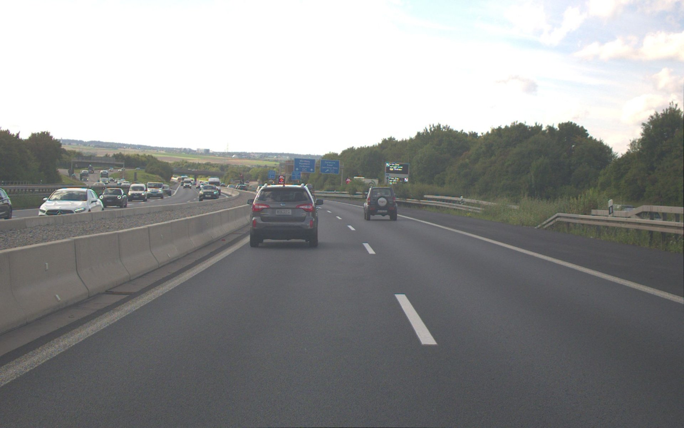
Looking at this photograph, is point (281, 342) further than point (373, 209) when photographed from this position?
No

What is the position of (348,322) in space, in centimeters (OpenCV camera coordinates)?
(10, 132, 1434)

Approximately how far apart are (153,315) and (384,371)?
17.4ft

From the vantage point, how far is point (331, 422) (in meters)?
8.13

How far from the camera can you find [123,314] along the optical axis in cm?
1506

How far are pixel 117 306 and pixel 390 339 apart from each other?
16.9 ft

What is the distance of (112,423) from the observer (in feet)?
26.3

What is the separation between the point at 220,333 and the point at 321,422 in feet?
16.3

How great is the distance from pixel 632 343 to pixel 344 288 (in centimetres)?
752

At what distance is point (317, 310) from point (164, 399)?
6.57 meters

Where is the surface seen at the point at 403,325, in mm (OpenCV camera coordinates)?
(735, 1309, 13975)

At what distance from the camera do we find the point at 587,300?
1712 centimetres

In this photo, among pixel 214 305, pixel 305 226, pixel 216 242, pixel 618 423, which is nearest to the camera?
pixel 618 423

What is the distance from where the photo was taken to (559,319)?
14698mm

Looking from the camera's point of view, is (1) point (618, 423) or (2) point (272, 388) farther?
(2) point (272, 388)

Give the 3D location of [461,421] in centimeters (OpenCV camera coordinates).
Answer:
(82, 142, 824)

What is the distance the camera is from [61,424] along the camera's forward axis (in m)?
8.02

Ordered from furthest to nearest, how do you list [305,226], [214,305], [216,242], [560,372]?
[216,242]
[305,226]
[214,305]
[560,372]

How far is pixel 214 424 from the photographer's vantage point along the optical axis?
26.1 feet

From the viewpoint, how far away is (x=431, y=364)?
1086cm

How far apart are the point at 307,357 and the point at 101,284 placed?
7.27 meters

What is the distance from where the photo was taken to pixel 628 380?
10.0 metres

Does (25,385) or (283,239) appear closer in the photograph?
(25,385)
